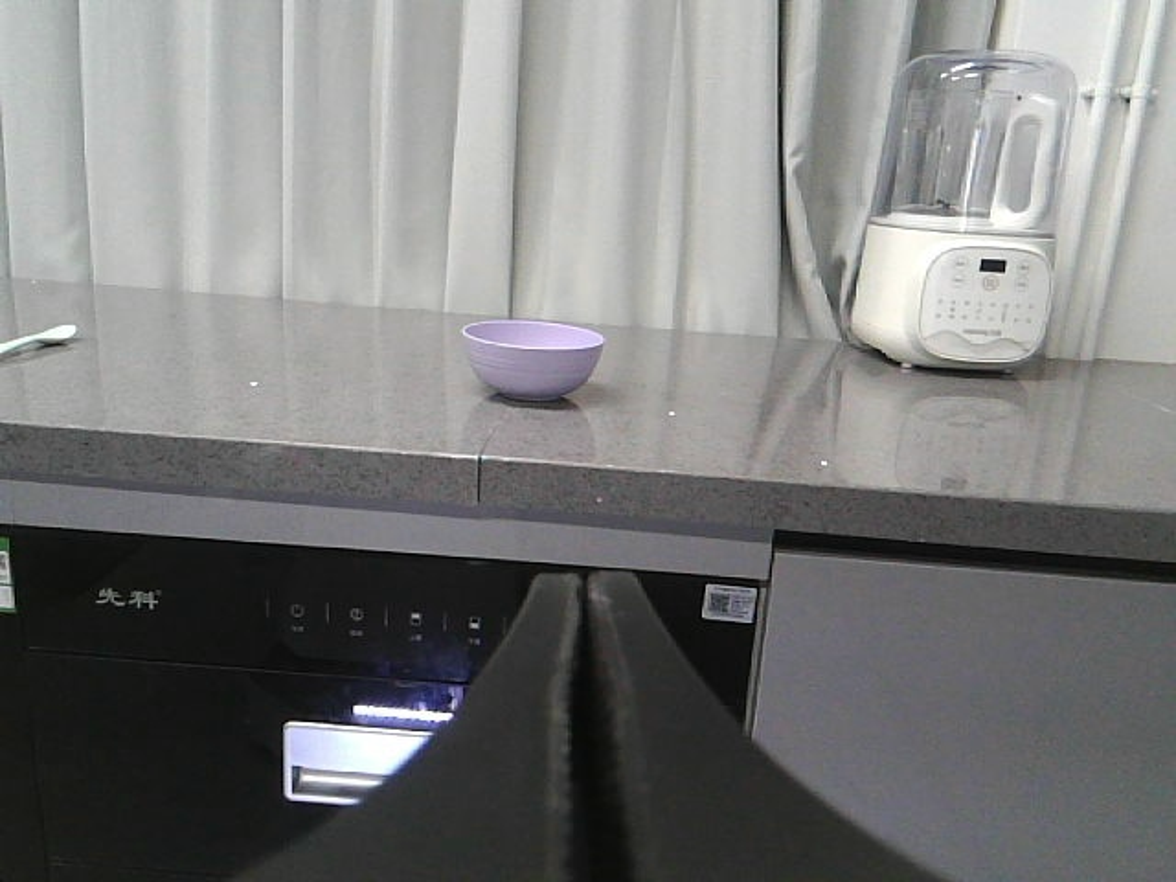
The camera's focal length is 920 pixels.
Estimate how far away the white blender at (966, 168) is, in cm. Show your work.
Actual size ≈ 36.6 cm
Edge pixels: (944, 367), (980, 53)
Size in the image = √((980 − 944)² + (367 − 53)²) = 316 px
Distance from the camera = focal length × actual size / size in the image = 920 × 36.6 / 316 = 106.6 cm
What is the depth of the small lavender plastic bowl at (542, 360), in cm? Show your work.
Actual size ≈ 11.5 cm
Edge pixels: (471, 360), (598, 360)
Size in the image = 598 − 471 = 127 px
Distance from the camera = focal length × actual size / size in the image = 920 × 11.5 / 127 = 83.3 cm
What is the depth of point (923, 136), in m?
1.179
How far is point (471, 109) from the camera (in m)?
1.236
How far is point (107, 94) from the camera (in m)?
1.259
